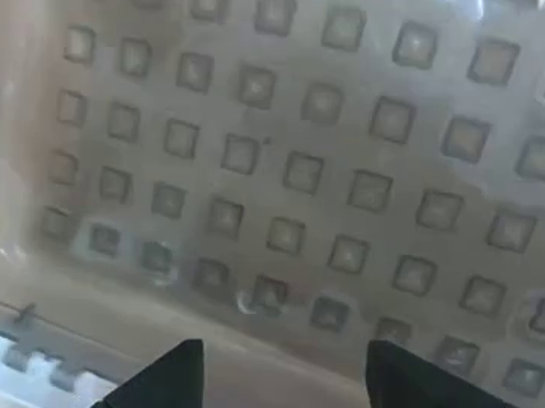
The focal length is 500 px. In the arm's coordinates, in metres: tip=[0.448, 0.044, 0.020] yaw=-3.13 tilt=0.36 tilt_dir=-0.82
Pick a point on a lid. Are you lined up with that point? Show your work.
Lid: at (299, 287)
Going straight down, the gripper lands at: (302, 330)
Gap right in the picture ≈ -0.001 m
Gap up in the picture ≈ 0.012 m
Picture right, in the arm's axes = (cos(yaw), sin(yaw)) = (cos(-3.13), sin(-3.13)) = (-1.000, -0.012)
Picture up, in the arm's axes = (-sin(yaw), cos(yaw)) = (0.012, -1.000)
Move = gap right × picture right + gap up × picture up = -0.001 × (-1.000, -0.012) + 0.012 × (0.012, -1.000) = (0.001, -0.012) m
New position = tip + move = (0.448, 0.044) + (0.001, -0.012) = (0.449, 0.032) m
Length of the move = √(0.001² + (-0.012)²) = 0.012 m
Lined up (within 0.02 m)? 0.012 < 0.02, so yes
